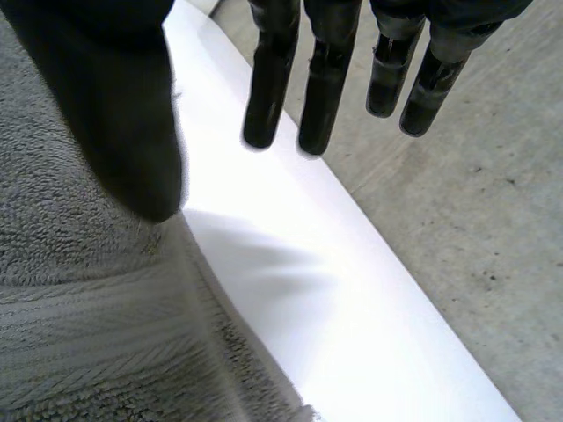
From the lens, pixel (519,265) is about 397 mm away.
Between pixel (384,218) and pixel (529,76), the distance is 245 mm.
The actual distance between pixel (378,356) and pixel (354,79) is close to 436 mm.
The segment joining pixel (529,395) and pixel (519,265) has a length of 140 mm.
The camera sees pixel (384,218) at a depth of 501 mm.
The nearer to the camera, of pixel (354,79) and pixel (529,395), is pixel (529,395).
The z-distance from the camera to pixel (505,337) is 397 mm.
